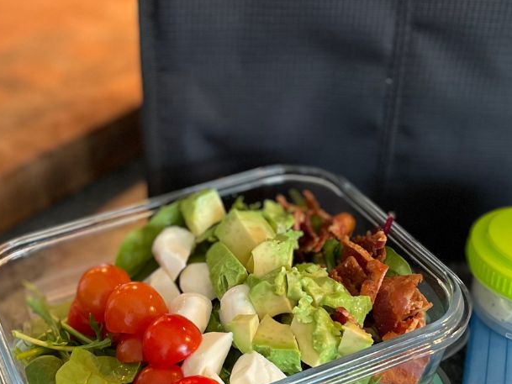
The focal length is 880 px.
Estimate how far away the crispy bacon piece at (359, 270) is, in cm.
59.7
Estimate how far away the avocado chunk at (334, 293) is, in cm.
56.3
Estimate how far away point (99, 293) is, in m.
0.597
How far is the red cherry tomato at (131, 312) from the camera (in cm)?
55.5
